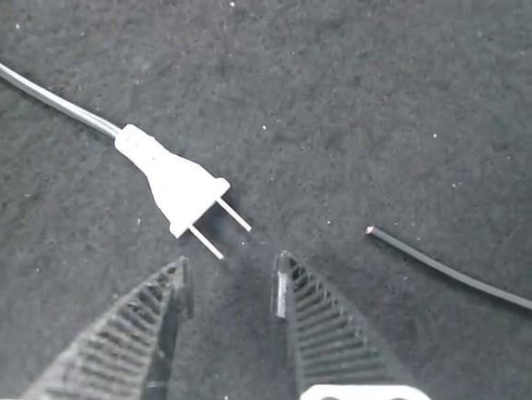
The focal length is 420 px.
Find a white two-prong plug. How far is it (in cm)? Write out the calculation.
Pixel: (184, 189)
Edge pixels: (164, 215), (195, 163)
Size in pixels = sqrt((195 - 164)**2 + (215 - 163)**2) = 61 px
Physical size ~ 2.0 cm
Distance = focal length * physical size / size in pixels = 420 * 2.0 / 61 = 13.8 cm
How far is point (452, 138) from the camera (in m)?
0.14
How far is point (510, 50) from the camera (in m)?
0.15
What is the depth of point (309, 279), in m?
0.12
